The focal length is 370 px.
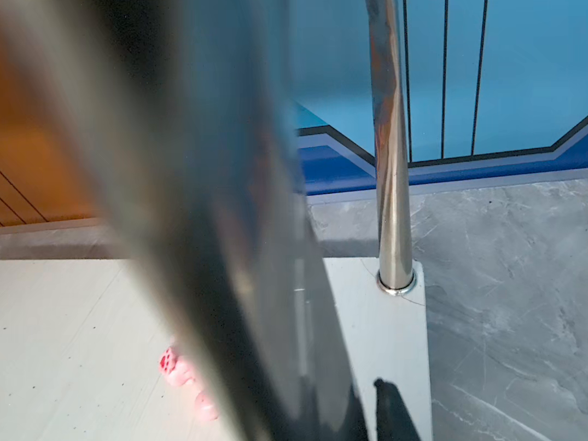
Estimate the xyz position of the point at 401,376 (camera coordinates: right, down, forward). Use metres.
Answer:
(0.070, 0.092, 0.235)

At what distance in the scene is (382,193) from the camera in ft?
0.703

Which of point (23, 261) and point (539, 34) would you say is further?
point (23, 261)

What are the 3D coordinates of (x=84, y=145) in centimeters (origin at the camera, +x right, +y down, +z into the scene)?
(-2.8, -1.0, 5.5)

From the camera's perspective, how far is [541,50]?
0.316 m

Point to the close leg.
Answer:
(203,155)

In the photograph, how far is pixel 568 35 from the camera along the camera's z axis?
302 mm

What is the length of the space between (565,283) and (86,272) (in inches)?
17.06

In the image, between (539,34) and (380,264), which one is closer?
(380,264)

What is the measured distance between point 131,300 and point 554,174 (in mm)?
456

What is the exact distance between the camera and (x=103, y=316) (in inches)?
13.07

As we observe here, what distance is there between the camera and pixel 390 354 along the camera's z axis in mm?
244

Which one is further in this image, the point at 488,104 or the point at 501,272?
the point at 488,104

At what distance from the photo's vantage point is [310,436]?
76 mm

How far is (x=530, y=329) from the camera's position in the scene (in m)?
0.289

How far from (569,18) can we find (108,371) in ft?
1.546

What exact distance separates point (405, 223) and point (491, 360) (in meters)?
0.146

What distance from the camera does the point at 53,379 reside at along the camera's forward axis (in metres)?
0.307
